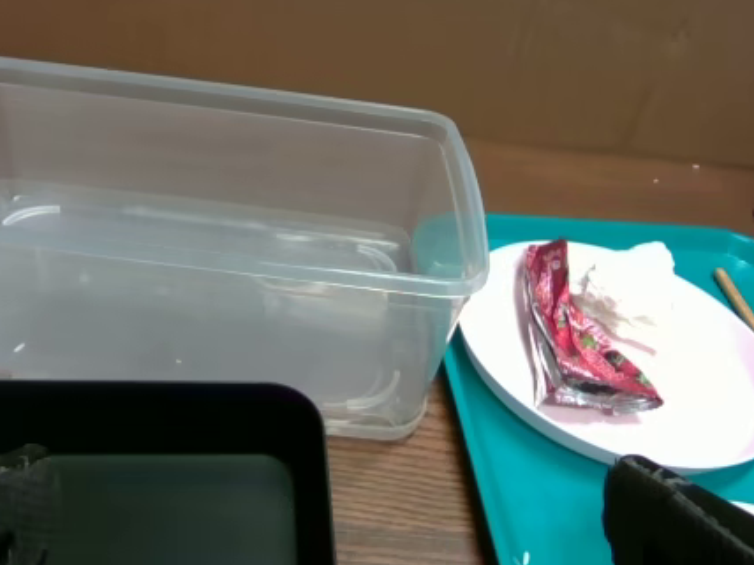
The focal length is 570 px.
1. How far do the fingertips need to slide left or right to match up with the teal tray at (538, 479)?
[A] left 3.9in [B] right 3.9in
[B] right 3.9in
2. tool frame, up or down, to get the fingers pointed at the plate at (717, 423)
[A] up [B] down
[B] down
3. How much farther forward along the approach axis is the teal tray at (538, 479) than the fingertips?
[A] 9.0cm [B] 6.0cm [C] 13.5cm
[C] 13.5cm
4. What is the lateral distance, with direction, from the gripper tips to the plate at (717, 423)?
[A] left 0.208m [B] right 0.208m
[B] right 0.208m
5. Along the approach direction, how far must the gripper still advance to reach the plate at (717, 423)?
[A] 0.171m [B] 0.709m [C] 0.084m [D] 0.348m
[A] 0.171m
